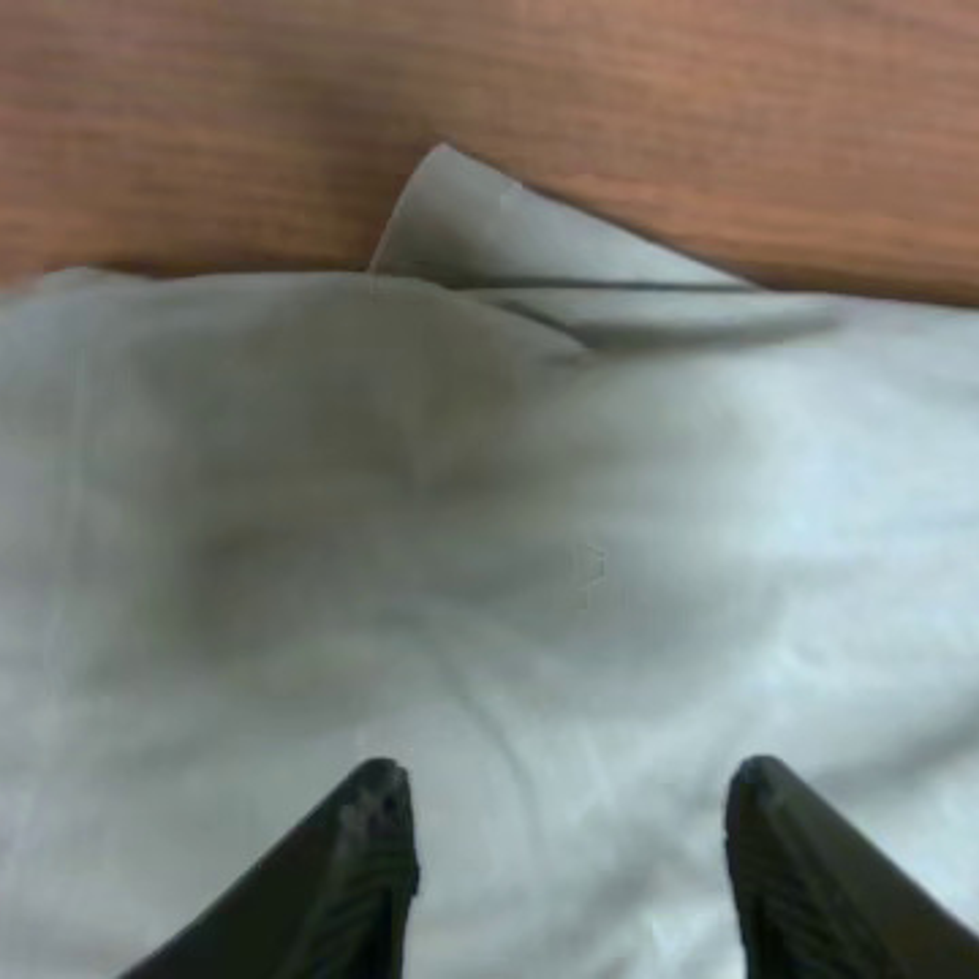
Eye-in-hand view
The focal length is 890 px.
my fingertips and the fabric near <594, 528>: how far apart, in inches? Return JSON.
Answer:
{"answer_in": 3.9}
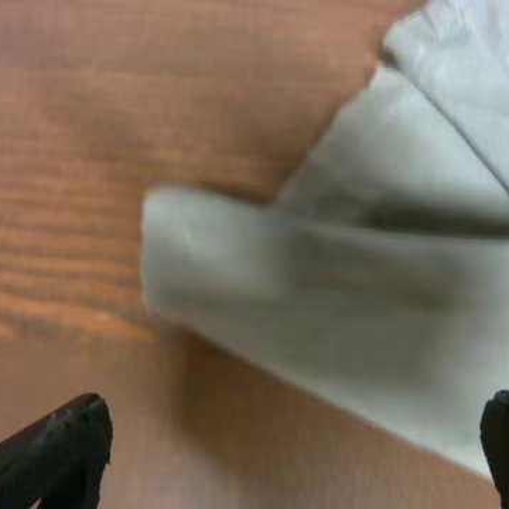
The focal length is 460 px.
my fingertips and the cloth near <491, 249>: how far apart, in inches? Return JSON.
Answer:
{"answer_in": 6.2}
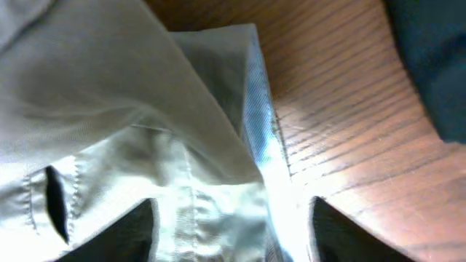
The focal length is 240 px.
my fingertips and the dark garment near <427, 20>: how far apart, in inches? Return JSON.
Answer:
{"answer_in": 4.4}
